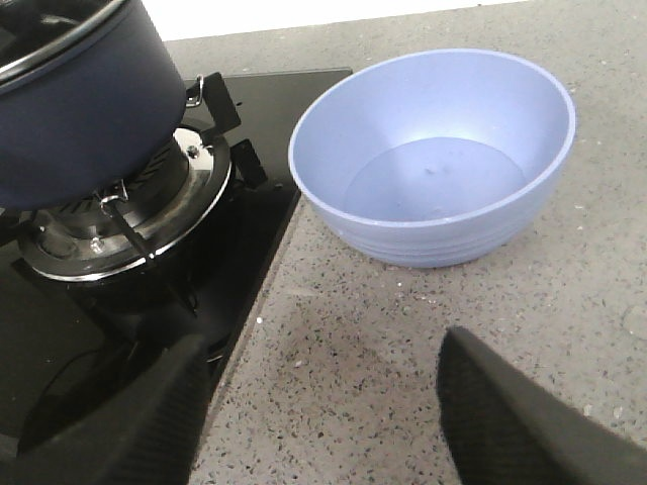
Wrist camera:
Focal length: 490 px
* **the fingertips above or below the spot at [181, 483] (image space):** Above.
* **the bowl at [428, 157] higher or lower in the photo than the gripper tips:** Higher.
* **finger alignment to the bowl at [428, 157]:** Right: 6.9 cm / up: 0.2 cm.
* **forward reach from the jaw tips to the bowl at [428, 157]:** 22.5 cm.
